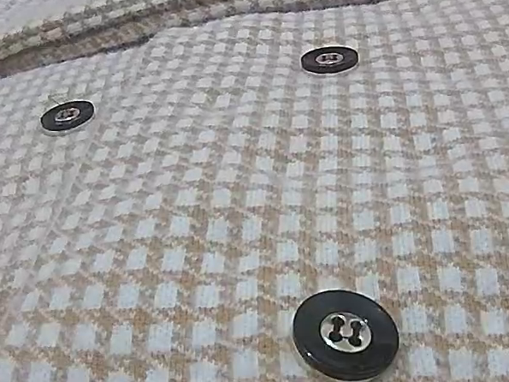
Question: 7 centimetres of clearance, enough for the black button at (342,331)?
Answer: yes

